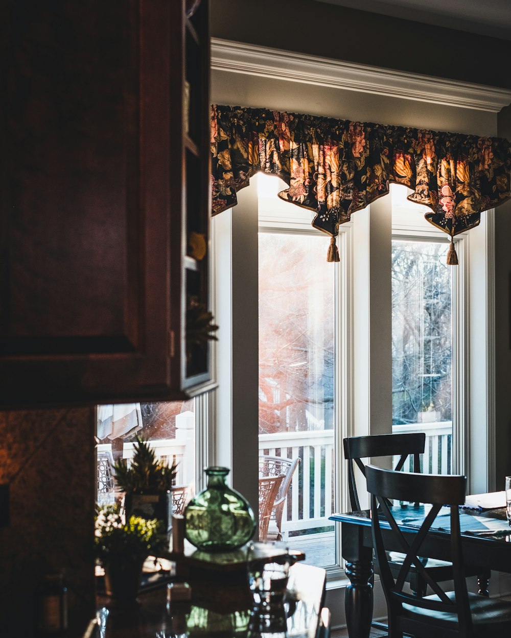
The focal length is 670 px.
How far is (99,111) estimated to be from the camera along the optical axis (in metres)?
1.23

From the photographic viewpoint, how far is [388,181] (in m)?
3.54

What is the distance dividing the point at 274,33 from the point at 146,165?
2.48 m

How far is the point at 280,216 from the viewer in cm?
353

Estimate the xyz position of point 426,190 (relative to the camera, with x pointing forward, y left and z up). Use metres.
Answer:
(3.65, -0.93, 0.70)

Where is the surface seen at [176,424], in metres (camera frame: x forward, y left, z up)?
(3.28, 0.38, -0.51)

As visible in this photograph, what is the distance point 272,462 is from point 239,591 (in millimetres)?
1909

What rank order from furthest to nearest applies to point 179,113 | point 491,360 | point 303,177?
point 491,360, point 303,177, point 179,113

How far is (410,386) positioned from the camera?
3.89 m

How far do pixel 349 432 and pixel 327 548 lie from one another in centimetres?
64

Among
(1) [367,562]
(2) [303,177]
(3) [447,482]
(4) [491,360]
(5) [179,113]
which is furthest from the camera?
(4) [491,360]

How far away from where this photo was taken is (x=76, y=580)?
1502 mm

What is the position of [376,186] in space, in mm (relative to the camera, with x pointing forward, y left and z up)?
(3502, -628, 691)

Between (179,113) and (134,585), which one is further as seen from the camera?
(134,585)

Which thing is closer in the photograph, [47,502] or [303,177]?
[47,502]

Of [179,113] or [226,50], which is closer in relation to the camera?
[179,113]

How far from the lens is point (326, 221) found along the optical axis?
133 inches

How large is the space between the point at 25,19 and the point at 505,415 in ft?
11.8

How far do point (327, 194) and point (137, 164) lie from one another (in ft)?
7.38

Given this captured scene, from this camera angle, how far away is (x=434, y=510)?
2322 millimetres

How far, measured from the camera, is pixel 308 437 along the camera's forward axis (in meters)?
3.61

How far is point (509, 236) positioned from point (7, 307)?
3515 mm

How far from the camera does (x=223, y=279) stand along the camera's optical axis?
3.32m
